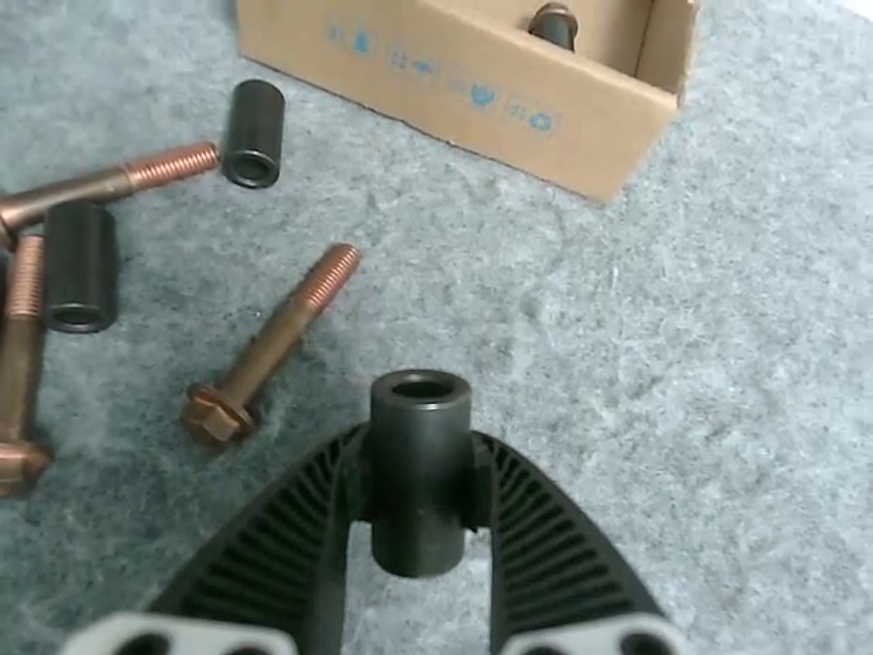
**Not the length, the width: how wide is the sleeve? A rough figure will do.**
The real width of the sleeve is roughly 20 mm.

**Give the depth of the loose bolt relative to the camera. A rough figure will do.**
From the look of it, the loose bolt is 174 mm from the camera.

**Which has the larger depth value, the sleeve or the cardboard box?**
Between the sleeve and the cardboard box, the object deeper in the scene is the cardboard box.

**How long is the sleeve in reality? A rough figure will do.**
The longest side of the sleeve is approximately 41 mm.

